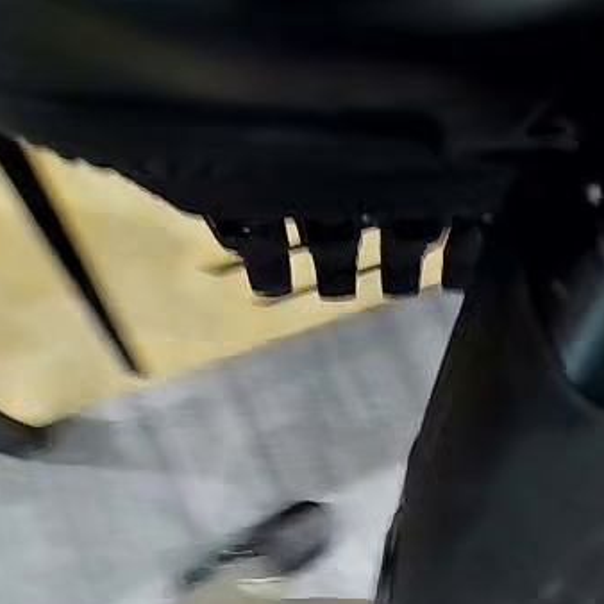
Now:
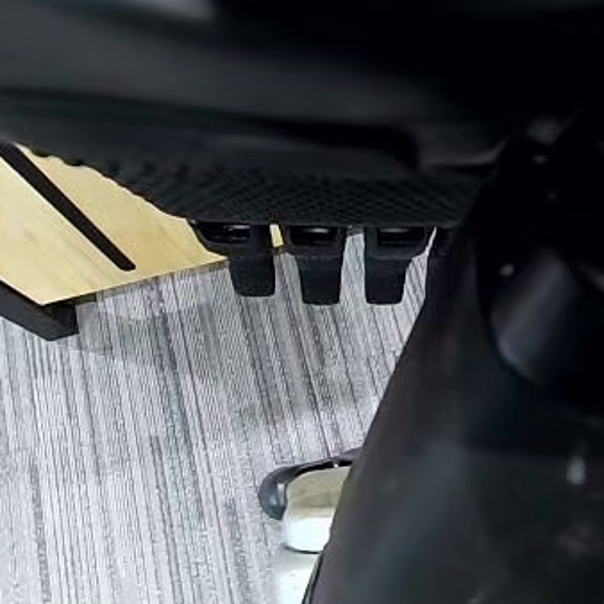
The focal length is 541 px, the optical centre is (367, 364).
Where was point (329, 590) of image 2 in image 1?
on the gripper
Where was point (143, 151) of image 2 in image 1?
on the gripper
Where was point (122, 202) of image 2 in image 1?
[172, 320]
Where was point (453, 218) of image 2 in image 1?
on the gripper
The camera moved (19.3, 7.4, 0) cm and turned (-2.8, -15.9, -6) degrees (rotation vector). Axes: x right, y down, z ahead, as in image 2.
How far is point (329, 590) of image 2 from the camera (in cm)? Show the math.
Match in image 1: it moves with the camera, so can't triangulate
Depth ≈ 7.7 cm
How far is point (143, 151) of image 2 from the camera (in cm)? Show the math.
Match in image 1: it moves with the camera, so can't triangulate
Depth ≈ 6.3 cm
